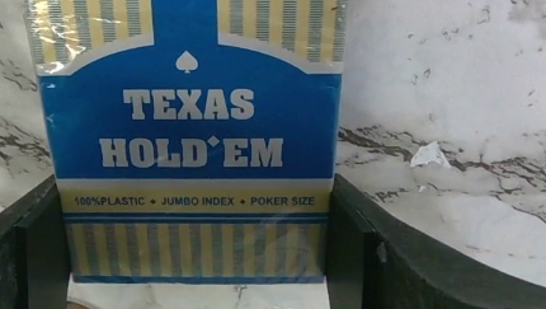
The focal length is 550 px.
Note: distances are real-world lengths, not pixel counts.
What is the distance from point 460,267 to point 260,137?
5.0 cm

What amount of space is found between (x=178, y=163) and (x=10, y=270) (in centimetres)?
4.2

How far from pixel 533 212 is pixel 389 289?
0.093 meters

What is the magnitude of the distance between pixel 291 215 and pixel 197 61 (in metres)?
0.043

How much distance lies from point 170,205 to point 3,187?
5.6 cm

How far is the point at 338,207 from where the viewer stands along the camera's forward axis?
0.405ft

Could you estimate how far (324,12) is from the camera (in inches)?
4.22

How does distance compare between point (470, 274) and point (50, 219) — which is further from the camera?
point (50, 219)

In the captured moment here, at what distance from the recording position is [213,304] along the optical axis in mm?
174

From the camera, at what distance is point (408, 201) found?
6.25 inches

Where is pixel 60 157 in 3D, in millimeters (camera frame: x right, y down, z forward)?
(-47, 1, 119)

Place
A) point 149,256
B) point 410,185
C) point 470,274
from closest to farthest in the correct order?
point 470,274 → point 149,256 → point 410,185

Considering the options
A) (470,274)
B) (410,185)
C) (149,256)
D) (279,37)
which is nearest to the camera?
(470,274)

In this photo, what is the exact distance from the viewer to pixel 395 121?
14.6 centimetres

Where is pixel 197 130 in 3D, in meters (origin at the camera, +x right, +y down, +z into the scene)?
(-0.017, -0.005, 0.118)

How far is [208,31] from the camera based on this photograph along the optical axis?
0.107m

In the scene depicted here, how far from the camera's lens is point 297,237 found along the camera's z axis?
134 millimetres

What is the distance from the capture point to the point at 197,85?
11.3 centimetres

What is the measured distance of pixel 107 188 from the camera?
0.124 metres

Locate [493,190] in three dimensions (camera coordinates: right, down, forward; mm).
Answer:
(60, 9, 159)

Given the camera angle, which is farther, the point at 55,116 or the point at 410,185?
the point at 410,185

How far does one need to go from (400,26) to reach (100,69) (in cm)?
7.1
